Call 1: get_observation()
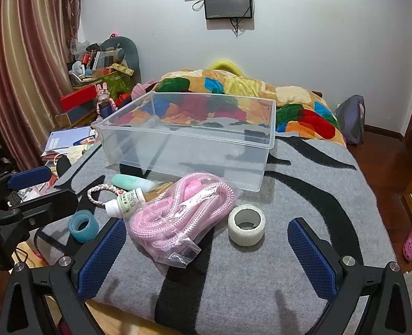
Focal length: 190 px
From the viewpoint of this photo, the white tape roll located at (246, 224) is 19.4 centimeters away.
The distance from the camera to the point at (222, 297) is 14.0 centimeters.
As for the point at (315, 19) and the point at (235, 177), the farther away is the point at (315, 19).
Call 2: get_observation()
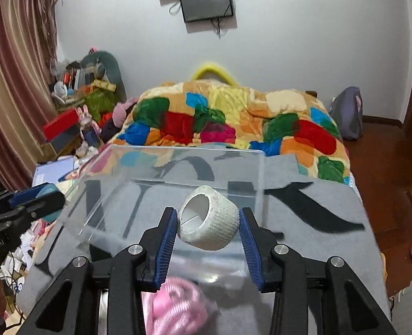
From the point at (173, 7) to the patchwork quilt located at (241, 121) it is 126.8 centimeters.
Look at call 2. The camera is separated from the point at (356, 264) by 15.7 centimeters.
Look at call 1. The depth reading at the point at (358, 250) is 15.1 centimeters.
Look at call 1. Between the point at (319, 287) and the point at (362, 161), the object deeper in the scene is the point at (362, 161).
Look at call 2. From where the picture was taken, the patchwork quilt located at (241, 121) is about 76.9 centimeters away.
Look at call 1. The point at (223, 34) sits 139.1 centimeters from the camera.
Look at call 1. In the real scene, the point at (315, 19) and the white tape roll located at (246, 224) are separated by 181.3 centimeters, point to point.
